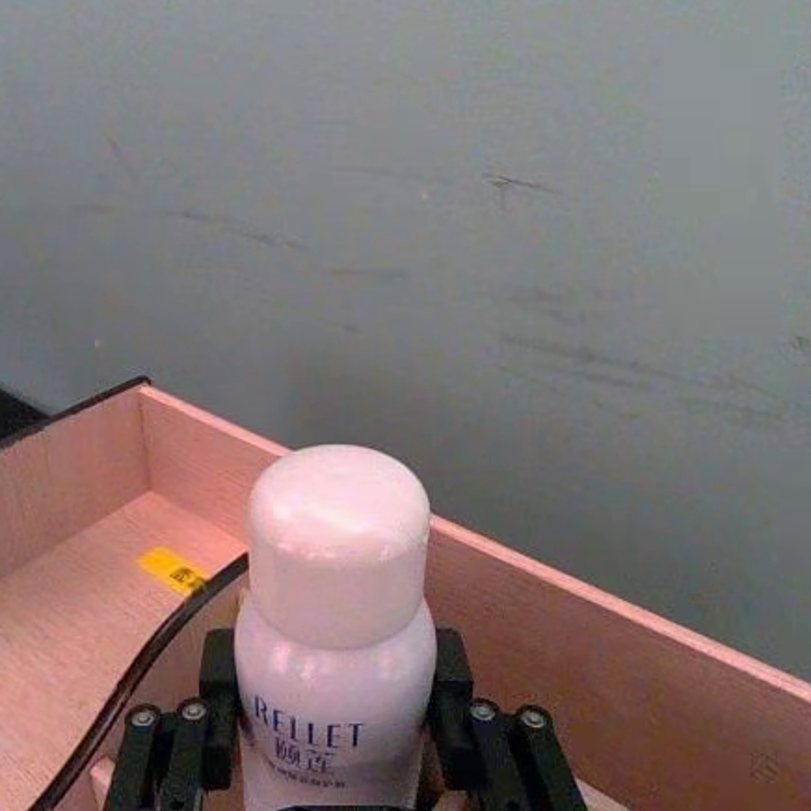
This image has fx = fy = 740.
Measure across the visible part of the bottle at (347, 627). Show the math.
Real span ≈ 3.9 cm
Opposite edges: (234, 633), (433, 624)
Span in pixels = √((433 - 234)² + (633 - 624)²) = 199 px
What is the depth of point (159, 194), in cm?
39.1
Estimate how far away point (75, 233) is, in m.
0.454
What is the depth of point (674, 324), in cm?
25.4
